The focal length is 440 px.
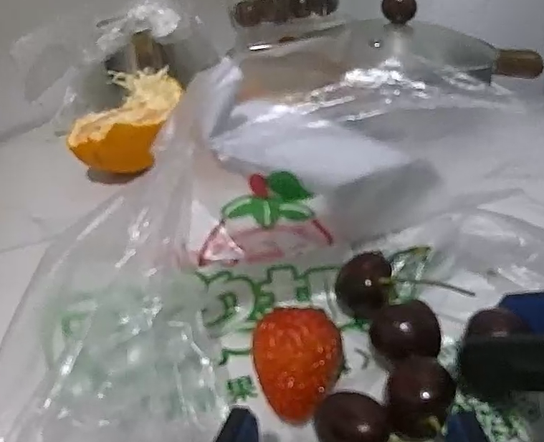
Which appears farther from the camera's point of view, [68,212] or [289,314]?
[68,212]

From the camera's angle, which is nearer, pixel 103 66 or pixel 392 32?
pixel 392 32

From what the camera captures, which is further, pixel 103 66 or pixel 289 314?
pixel 103 66

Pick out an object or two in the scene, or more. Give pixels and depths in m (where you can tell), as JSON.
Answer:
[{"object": "pot lid", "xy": [425, 42], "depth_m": 0.350}, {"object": "clear plastic bag", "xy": [425, 249]}, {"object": "red strawberry", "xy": [297, 359], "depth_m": 0.142}]

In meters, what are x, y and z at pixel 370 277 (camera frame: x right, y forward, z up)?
(0.041, 0.177, -0.023)

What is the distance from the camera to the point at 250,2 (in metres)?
0.420

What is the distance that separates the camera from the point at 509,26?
63.9 cm

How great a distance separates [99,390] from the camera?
0.438ft

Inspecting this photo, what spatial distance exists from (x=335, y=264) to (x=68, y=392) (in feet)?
0.404

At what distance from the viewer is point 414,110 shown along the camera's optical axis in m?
0.152

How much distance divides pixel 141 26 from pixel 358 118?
32.4 centimetres

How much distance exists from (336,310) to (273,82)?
101 mm

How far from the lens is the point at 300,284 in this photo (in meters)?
0.200

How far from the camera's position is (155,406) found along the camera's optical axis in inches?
5.75

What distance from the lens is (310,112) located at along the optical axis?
15.6 cm

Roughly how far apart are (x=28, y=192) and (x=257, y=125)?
286mm

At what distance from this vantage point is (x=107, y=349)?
13.6 centimetres

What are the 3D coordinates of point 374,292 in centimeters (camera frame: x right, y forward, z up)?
(4.2, 17.4, -2.9)
